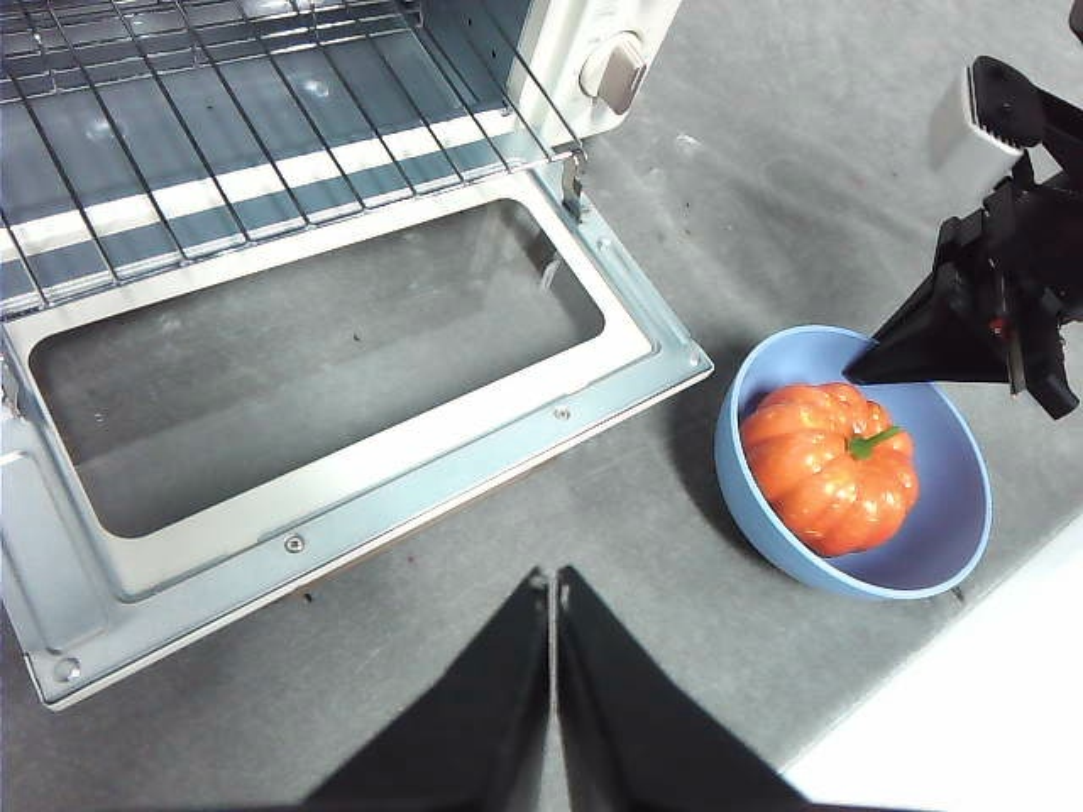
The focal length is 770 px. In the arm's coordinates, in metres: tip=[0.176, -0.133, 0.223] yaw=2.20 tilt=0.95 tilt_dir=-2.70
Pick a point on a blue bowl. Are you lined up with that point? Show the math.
Blue bowl: pixel (934, 550)
Where the gripper would land if lowered straight down: (421, 769)
Offset right in the image ≈ 0.224 m
Offset up in the image ≈ 0.094 m
Image right, in the arm's axes = (cos(yaw), sin(yaw)) = (cos(2.20), sin(2.20)) = (-0.589, 0.808)
Image up, in the arm's axes = (-sin(yaw), cos(yaw)) = (-0.808, -0.589)
Move = offset right × image right + offset up × image up = 0.224 × (-0.589, 0.808) + 0.094 × (-0.808, -0.589) = (-0.208, 0.126) m
New position = tip + move = (0.176, -0.133) + (-0.208, 0.126) = (-0.032, -0.007) m
Distance to move = √((-0.208)² + 0.126²) = 0.243 m
Lined up (within 0.02 m)? 0.243 ≥ 0.02, so no
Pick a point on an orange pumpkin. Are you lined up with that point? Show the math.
Orange pumpkin: pixel (830, 457)
Where the gripper would land if lowered straight down: (421, 769)
Offset right in the image ≈ 0.164 m
Offset up in the image ≈ 0.123 m
Image right, in the arm's axes = (cos(yaw), sin(yaw)) = (cos(2.20), sin(2.20)) = (-0.589, 0.808)
Image up, in the arm's axes = (-sin(yaw), cos(yaw)) = (-0.808, -0.589)
Move = offset right × image right + offset up × image up = 0.164 × (-0.589, 0.808) + 0.123 × (-0.808, -0.589) = (-0.196, 0.060) m
New position = tip + move = (0.176, -0.133) + (-0.196, 0.060) = (-0.020, -0.073) m
Distance to move = √((-0.196)² + 0.060²) = 0.205 m
Lined up (within 0.02 m)? 0.205 ≥ 0.02, so no
